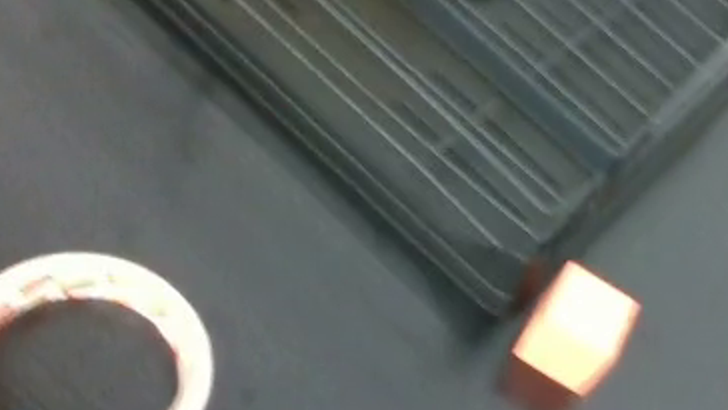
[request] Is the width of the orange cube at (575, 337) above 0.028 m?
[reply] Yes
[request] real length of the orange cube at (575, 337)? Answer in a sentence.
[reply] Measured end to end, the orange cube at (575, 337) is approximately 6.3 cm.
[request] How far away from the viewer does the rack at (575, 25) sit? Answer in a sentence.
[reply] The z-distance from the camera to the rack at (575, 25) is 67.9 cm.
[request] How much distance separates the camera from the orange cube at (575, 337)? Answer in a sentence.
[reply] From the lens, the orange cube at (575, 337) is about 52.9 cm away.
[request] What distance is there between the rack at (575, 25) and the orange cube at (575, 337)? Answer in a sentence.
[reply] The direct distance between the rack at (575, 25) and the orange cube at (575, 337) works out to 21.6 cm.
